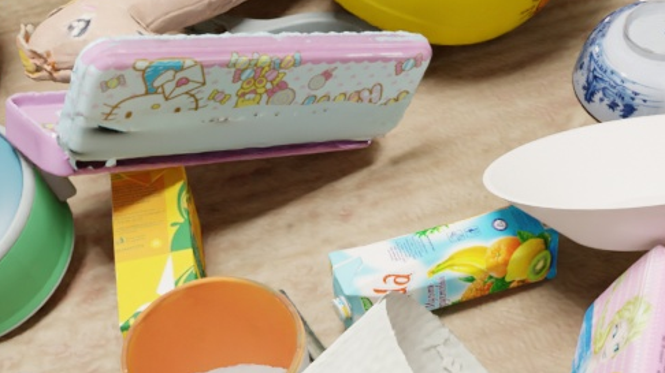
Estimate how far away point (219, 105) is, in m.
0.663
